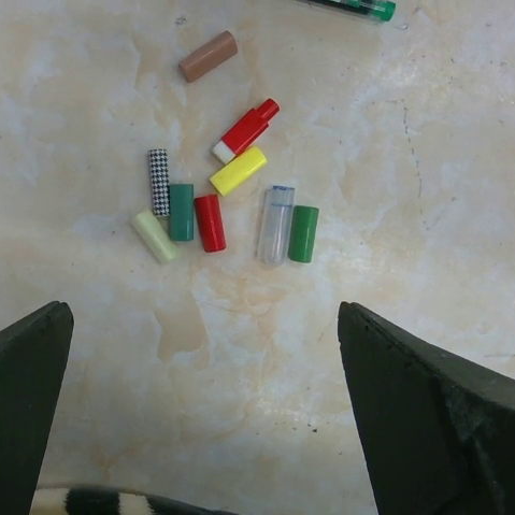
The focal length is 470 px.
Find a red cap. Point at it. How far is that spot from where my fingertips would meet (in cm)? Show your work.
Where the fingertips would meet: at (203, 317), depth ≈ 14.9 cm
Red cap: at (206, 203), depth ≈ 24.6 cm
Ahead = object depth - fingertip depth = 24.6 - 14.9 = 9.7 cm
Right of the fingertips ≈ 0.2 cm
Down from the fingertips ≈ -4.7 cm
Total distance = √(ahead² + right² + down²) = √(9.7² + 0.2² + (-4.7)²) = 10.8 cm
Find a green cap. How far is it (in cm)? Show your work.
Pixel: (304, 219)
Edge pixels: (298, 262), (306, 205)
Apparent size = √((306 - 298)² + (262 - 205)²) = 58 px
Real size ≈ 3.0 cm
Distance = focal length · real size / apparent size = 470 · 3.0 / 58 = 24.3 cm
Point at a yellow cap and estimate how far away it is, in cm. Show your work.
Pixel: (251, 160)
Edge pixels: (216, 187), (261, 152)
Apparent size = √((261 - 216)² + (187 - 152)²) = 57 px
Real size ≈ 3.0 cm
Distance = focal length · real size / apparent size = 470 · 3.0 / 57 = 24.7 cm
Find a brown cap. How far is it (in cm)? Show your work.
Pixel: (219, 47)
Edge pixels: (183, 73), (234, 39)
Apparent size = √((234 - 183)² + (73 - 39)²) = 61 px
Real size ≈ 3.1 cm
Distance = focal length · real size / apparent size = 470 · 3.1 / 61 = 23.9 cm
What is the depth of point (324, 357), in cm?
26.7
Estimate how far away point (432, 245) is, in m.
0.260
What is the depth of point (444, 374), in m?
0.088
